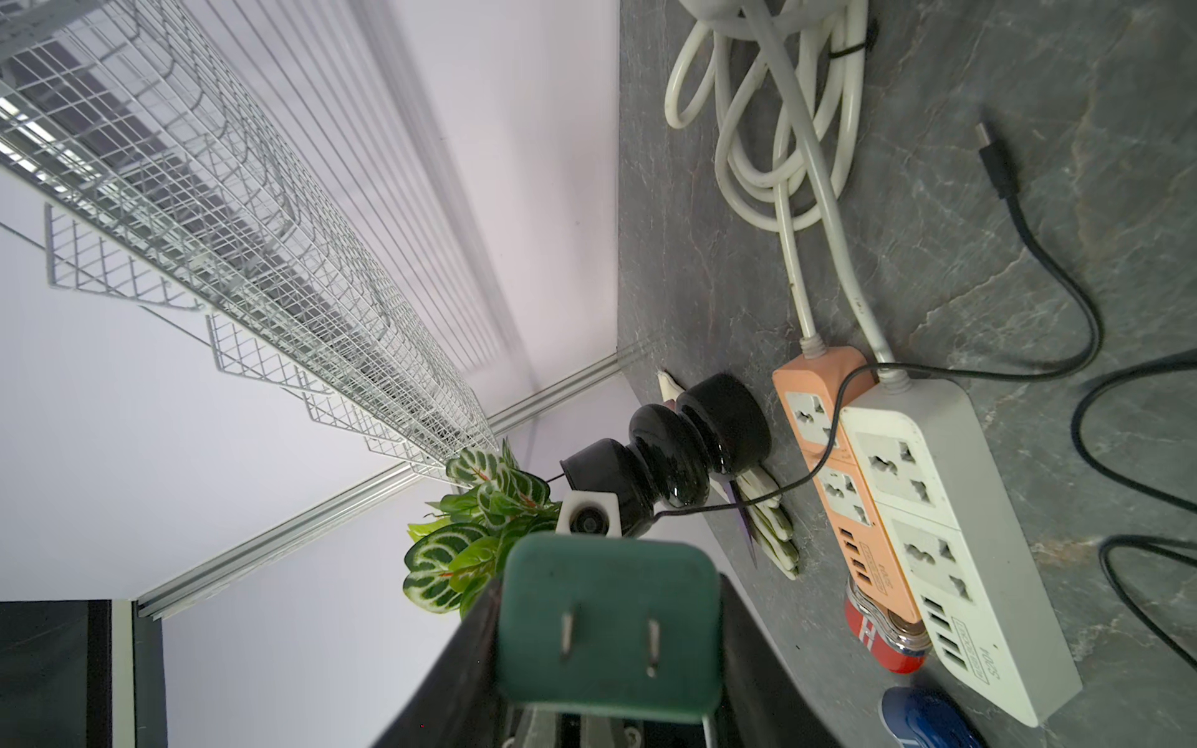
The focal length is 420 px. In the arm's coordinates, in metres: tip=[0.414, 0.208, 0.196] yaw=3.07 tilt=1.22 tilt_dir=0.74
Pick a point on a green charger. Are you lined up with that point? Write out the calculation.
Green charger: pixel (610, 583)
Going straight down, the gripper lands at: (1147, 262)
Gap right in the picture ≈ -0.005 m
Gap up in the picture ≈ 0.022 m (measured parallel to the ground, though from here the point appears below the landing spot)
Picture right, in the arm's axes = (cos(yaw), sin(yaw)) = (cos(3.07), sin(3.07)) = (-0.997, 0.072)
Picture up, in the arm's axes = (-sin(yaw), cos(yaw)) = (-0.072, -0.997)
Move = gap right × picture right + gap up × picture up = -0.005 × (-0.997, 0.072) + 0.022 × (-0.072, -0.997) = (0.003, -0.022) m
New position = tip + move = (0.414, 0.208) + (0.003, -0.022) = (0.417, 0.186) m
Distance to move = √(0.003² + (-0.022)²) = 0.022 m
Lined up (within 0.02 m)? 0.022 ≥ 0.02, so no
